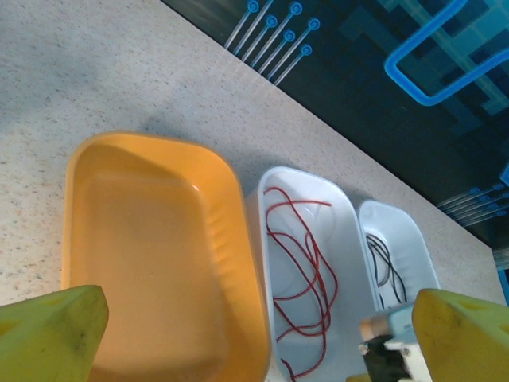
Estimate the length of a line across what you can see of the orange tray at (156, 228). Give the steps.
Physical span: about 16.1 cm
Edges: (63, 257), (252, 257)
Apparent span = 252 - 63 = 189 px
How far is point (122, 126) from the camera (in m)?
0.36
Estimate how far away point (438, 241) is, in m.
0.67
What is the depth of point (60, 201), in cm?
28.8
